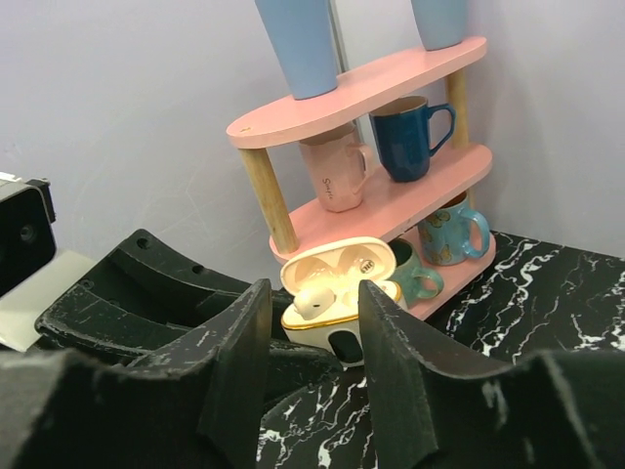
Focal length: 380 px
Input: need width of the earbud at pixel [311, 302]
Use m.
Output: approximately 0.016 m
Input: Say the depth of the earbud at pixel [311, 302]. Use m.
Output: approximately 0.158 m
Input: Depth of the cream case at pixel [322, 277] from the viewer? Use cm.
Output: approximately 16.9 cm
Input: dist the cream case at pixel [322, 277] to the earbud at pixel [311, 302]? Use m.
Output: approximately 0.015 m
